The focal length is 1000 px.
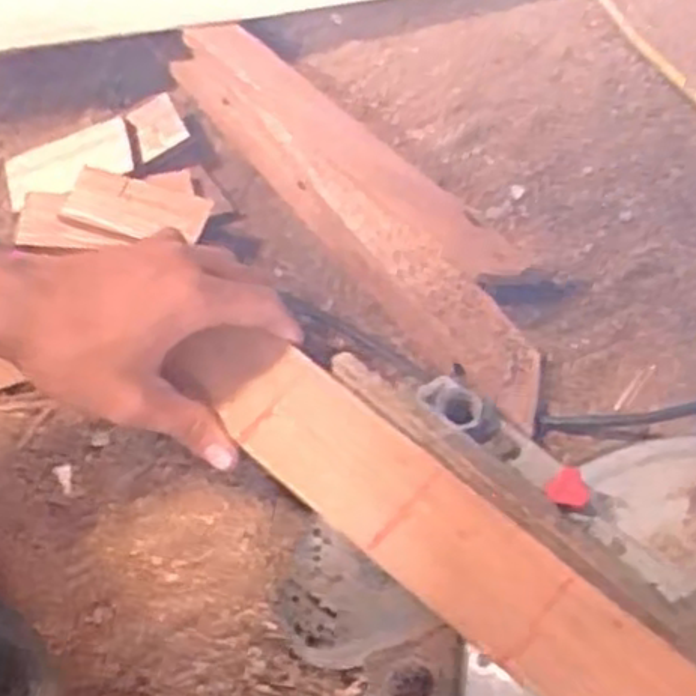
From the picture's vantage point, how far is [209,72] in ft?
1.986

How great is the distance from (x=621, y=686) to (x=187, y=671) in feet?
0.666

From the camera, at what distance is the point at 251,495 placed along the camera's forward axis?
1.699 feet

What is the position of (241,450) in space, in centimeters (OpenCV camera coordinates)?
(-5.0, 4.8, 46.9)

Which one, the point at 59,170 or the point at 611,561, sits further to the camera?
the point at 59,170

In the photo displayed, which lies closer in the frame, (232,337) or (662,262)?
(232,337)

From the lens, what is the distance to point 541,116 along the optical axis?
0.613 meters

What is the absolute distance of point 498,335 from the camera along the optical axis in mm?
539

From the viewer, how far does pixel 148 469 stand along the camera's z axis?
1.739ft

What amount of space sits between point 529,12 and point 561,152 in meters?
0.102

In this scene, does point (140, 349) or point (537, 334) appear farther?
point (537, 334)

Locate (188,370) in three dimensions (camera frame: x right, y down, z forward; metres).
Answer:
(-0.075, 0.011, 0.469)

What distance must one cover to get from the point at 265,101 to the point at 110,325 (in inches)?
8.53

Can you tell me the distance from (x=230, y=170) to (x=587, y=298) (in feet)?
0.735

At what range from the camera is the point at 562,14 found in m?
0.638

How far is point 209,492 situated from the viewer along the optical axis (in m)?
0.521

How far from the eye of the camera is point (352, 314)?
1.853 feet

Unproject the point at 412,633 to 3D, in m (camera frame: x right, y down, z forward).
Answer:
(0.029, 0.129, 0.449)

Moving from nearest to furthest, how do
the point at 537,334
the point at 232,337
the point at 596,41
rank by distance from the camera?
the point at 232,337 → the point at 537,334 → the point at 596,41

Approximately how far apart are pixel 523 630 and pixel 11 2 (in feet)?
1.520

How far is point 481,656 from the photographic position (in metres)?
0.432

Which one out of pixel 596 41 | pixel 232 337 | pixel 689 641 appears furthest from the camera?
pixel 596 41

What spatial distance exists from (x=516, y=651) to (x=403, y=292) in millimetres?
209
